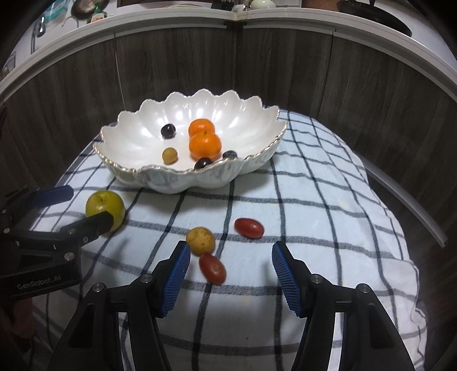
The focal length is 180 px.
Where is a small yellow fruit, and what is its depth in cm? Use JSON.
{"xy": [200, 239], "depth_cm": 14.7}
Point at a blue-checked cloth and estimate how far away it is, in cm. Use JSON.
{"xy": [313, 196], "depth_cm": 21.0}
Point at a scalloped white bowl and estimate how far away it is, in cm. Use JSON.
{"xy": [250, 129], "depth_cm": 29.2}
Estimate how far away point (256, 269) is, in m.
0.149
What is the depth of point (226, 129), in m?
0.317
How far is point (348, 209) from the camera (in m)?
0.191
